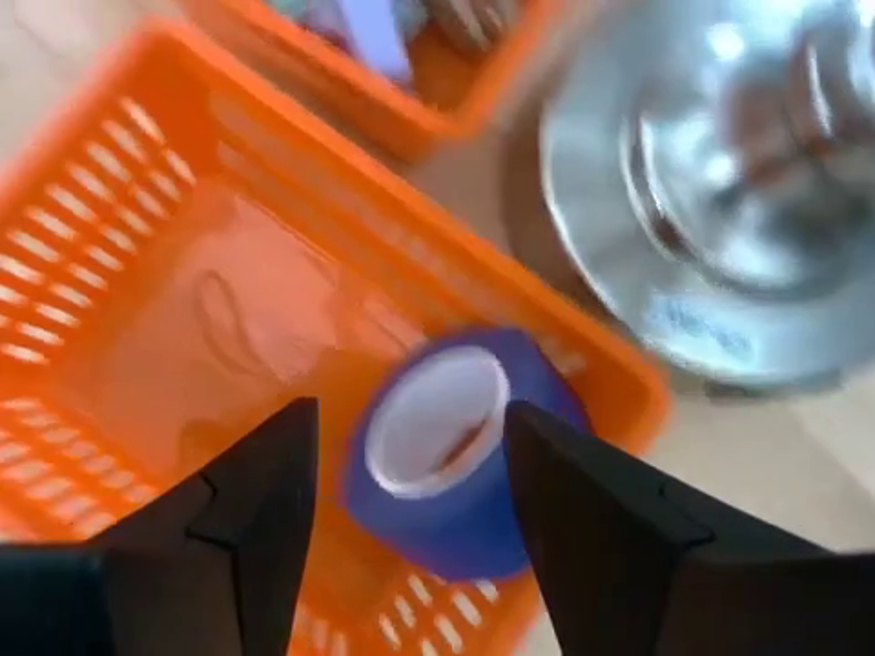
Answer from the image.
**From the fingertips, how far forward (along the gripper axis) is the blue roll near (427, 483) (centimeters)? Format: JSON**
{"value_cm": 1.3}

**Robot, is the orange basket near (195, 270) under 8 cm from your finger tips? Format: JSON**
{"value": false}

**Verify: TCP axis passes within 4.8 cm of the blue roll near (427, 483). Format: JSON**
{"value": true}

